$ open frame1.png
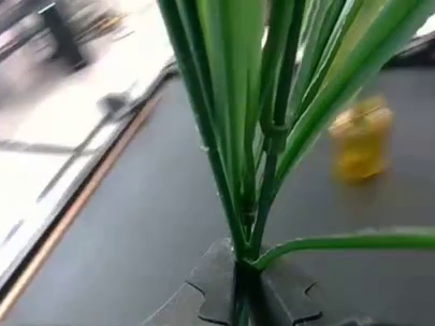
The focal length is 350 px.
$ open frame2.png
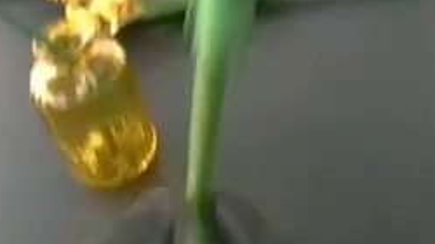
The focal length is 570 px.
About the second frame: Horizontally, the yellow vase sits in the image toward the left.
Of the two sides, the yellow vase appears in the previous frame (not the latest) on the right.
